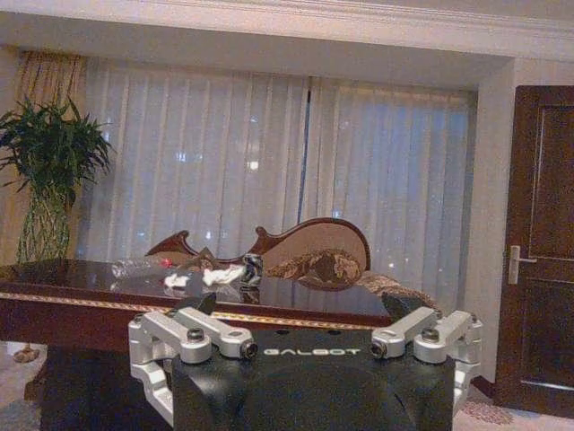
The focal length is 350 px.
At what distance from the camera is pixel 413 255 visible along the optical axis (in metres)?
3.216

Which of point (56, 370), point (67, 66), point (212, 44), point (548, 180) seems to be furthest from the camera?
point (67, 66)

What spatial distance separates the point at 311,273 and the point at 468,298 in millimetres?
1325

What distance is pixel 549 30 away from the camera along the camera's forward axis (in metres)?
2.327

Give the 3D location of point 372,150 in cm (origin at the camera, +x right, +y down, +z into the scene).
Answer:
(83.6, -63.0, 327.6)

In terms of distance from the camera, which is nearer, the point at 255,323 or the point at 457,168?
the point at 255,323

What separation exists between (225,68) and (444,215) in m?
2.389

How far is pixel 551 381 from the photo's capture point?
211.2 cm

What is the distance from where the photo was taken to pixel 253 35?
2.394 meters

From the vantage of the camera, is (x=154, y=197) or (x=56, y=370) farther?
(x=154, y=197)

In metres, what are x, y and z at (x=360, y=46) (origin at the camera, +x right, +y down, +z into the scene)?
(0.530, -1.183, 2.406)

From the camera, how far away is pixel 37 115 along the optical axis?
7.847 feet

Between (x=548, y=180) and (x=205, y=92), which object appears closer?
(x=548, y=180)

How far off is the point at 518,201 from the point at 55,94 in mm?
3756

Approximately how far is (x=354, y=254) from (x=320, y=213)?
0.784m

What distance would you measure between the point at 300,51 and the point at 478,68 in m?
1.327

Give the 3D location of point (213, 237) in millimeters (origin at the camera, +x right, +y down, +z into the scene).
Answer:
(-636, 181, 3234)

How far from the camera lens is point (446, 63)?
2541 millimetres

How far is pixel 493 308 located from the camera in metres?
2.338

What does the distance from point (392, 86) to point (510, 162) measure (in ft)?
4.679

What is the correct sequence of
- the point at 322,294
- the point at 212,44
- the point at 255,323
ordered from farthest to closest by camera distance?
the point at 212,44 → the point at 322,294 → the point at 255,323

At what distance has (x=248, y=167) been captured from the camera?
323.2 cm

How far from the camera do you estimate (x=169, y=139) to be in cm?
323.9
